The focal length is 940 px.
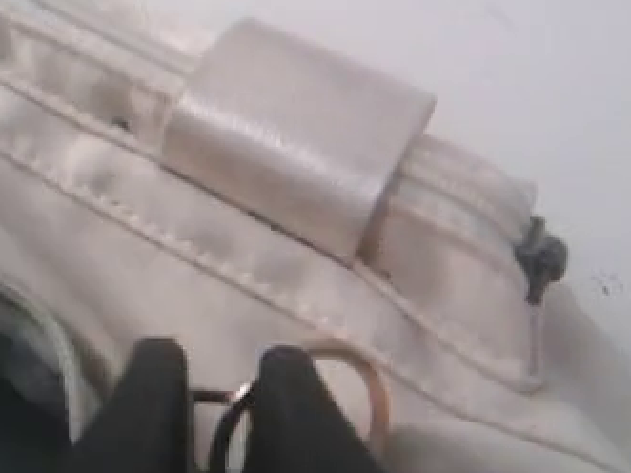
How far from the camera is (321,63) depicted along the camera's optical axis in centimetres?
16.5

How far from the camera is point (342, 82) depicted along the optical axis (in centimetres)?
16.4

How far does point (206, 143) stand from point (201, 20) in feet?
0.66

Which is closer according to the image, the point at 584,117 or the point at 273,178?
the point at 273,178

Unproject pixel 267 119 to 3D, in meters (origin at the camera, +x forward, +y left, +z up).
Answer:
(0.157, 0.008, 0.020)

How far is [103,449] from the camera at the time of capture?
0.295 feet

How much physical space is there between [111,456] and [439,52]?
0.28 meters

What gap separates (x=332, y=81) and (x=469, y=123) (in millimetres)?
184

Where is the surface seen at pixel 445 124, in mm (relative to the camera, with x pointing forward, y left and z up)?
(338, -46, 40)

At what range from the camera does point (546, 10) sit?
0.35 meters

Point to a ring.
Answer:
(349, 382)

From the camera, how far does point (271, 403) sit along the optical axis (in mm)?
101

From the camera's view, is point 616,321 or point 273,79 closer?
point 273,79

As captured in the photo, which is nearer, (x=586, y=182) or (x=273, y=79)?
(x=273, y=79)

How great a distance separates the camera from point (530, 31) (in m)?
0.35

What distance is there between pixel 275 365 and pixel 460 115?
0.24 meters

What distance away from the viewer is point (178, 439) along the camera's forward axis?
0.307 ft

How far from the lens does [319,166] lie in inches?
6.06
